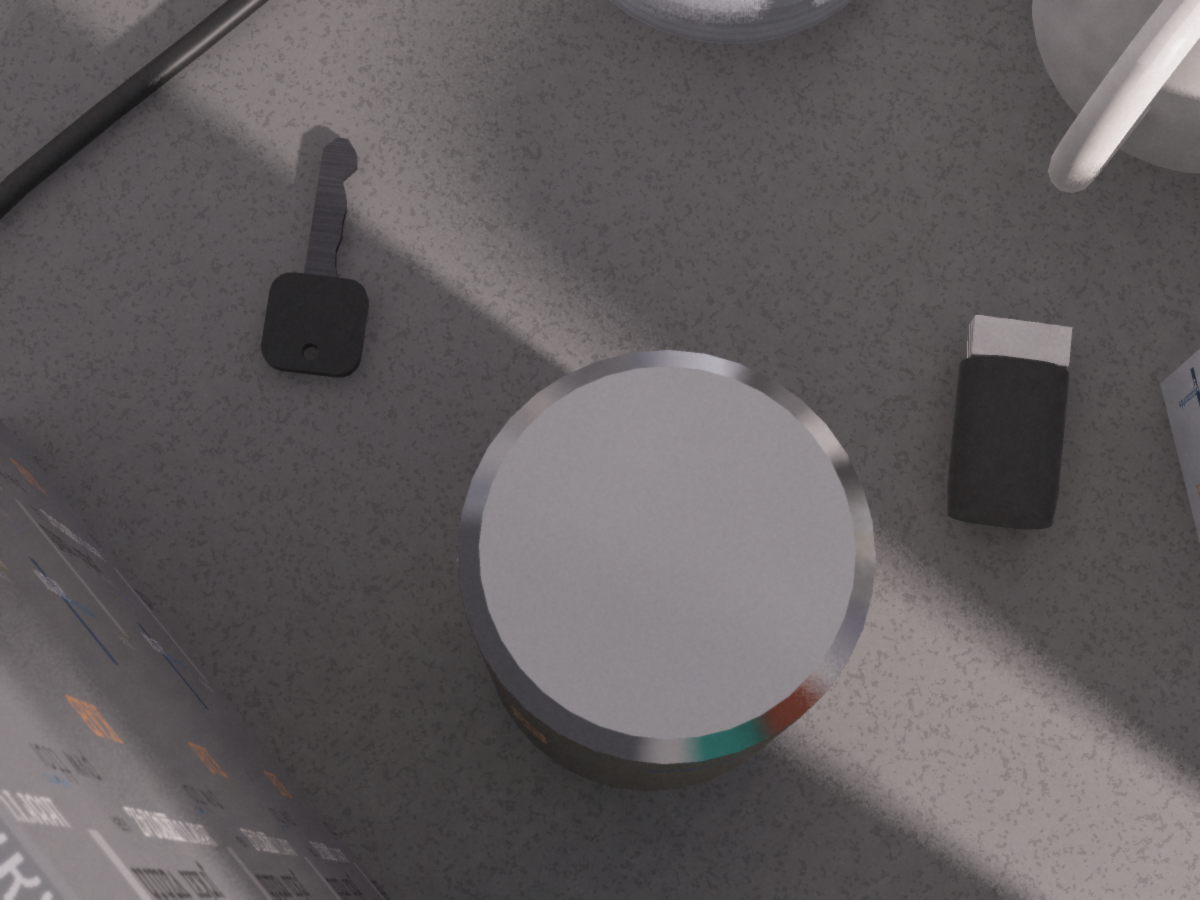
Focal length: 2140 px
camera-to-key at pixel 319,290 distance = 49.3 cm
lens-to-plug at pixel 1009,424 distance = 47.3 cm
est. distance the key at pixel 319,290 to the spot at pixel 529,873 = 14.1 cm
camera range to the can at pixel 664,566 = 37.3 cm
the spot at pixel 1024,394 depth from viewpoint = 47.4 cm
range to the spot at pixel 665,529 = 37.4 cm
